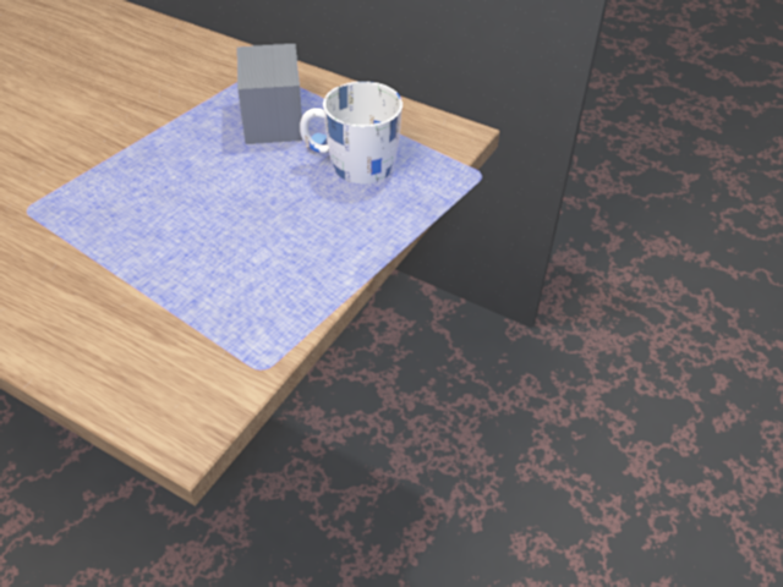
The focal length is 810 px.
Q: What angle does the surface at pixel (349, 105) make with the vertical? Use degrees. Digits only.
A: 3
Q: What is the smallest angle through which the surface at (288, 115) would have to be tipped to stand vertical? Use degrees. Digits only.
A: 0
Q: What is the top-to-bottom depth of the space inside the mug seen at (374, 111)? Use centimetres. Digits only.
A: 8
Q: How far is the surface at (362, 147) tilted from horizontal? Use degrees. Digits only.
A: 87
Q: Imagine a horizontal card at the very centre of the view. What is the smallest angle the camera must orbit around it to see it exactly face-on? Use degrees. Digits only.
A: 43
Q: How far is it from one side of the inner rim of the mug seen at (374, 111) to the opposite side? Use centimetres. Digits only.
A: 9
